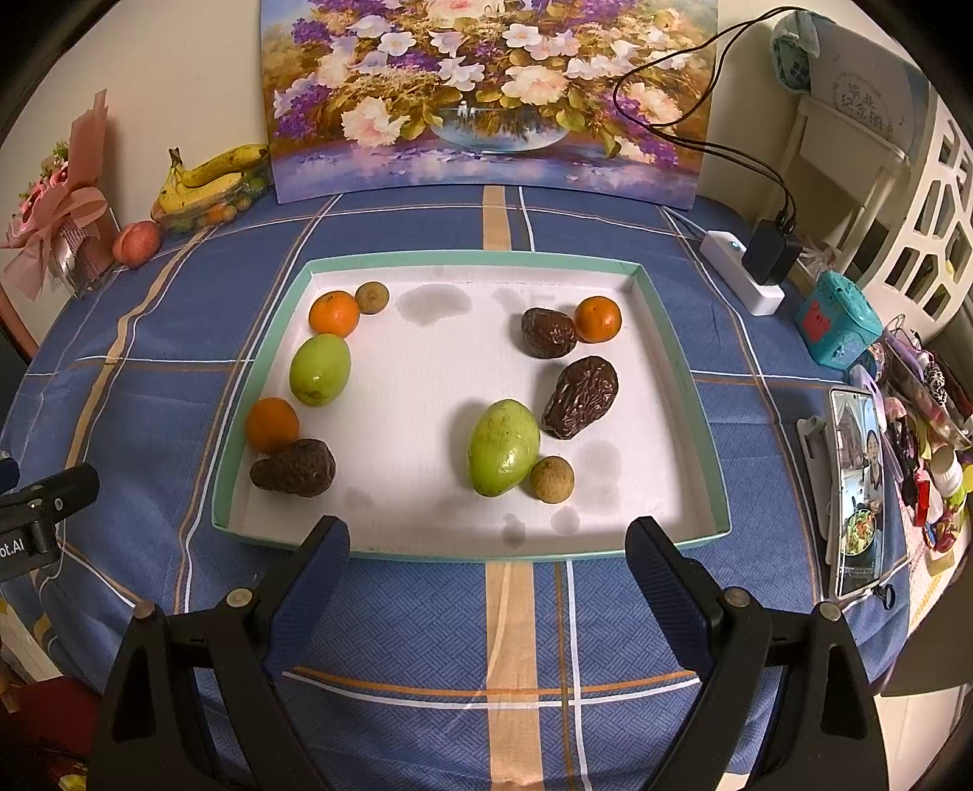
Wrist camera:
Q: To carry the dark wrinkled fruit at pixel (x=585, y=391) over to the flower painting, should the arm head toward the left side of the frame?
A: yes
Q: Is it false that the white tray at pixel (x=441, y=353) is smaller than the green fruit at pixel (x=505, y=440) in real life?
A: yes
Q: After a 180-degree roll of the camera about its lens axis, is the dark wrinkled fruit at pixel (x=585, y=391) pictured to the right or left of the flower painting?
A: left
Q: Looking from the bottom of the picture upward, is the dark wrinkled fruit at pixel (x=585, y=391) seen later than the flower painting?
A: no
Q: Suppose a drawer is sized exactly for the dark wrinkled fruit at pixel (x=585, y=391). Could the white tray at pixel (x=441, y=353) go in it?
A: no
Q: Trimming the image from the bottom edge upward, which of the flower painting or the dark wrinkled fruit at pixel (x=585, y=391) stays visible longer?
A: the flower painting
